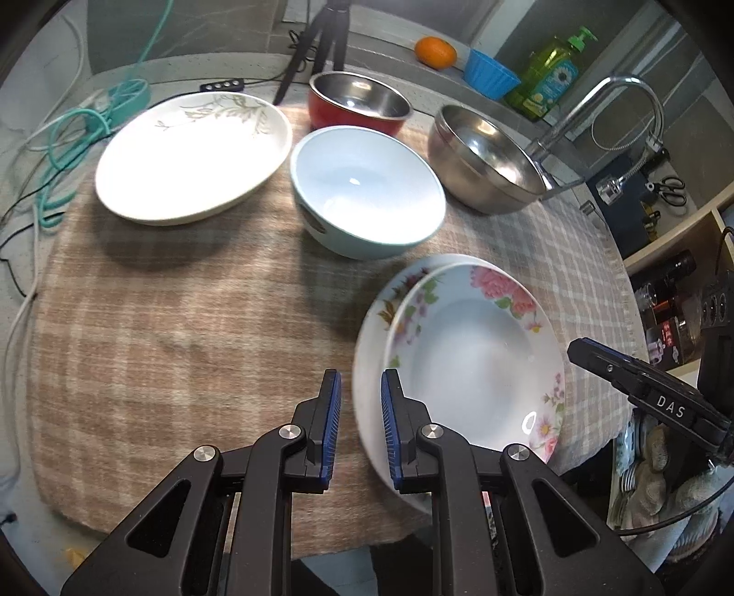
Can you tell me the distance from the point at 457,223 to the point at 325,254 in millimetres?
145

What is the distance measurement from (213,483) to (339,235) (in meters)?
0.13

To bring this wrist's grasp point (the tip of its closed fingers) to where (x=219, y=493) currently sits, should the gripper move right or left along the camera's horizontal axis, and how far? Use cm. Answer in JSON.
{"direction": "left", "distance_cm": 3.9}

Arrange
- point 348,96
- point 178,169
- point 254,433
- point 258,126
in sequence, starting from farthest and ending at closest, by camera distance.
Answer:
point 348,96 → point 258,126 → point 178,169 → point 254,433

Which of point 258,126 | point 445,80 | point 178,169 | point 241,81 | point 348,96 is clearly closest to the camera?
point 178,169

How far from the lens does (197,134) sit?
0.21 m

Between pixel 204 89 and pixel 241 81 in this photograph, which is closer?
pixel 204 89

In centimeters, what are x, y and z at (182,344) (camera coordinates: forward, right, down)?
(15.4, -11.5, 2.6)

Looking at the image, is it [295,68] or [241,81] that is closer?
[295,68]

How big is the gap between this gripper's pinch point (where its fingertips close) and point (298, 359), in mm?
62

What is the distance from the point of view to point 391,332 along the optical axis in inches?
6.13

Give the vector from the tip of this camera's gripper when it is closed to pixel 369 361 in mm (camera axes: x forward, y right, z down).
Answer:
(32, 4, -2)

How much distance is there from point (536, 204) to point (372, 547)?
1.575ft

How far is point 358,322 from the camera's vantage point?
199 mm

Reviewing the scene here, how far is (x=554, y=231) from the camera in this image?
35.8 cm

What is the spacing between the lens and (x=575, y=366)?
0.27 m

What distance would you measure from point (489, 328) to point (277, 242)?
18.5 cm

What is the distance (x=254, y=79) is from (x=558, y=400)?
58.2 cm

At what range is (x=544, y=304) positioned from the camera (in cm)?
28.1

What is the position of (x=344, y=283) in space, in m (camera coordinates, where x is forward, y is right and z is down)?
(0.207, -0.013, -0.016)

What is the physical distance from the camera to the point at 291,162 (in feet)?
0.51

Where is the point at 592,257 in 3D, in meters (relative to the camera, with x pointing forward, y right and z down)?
(0.393, 0.433, -0.089)

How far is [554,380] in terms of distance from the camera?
201 mm

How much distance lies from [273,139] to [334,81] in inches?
4.42

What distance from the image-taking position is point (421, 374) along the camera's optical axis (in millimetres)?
186

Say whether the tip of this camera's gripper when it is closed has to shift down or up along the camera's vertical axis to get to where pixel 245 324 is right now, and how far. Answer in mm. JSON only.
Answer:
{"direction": "up", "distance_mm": 22}
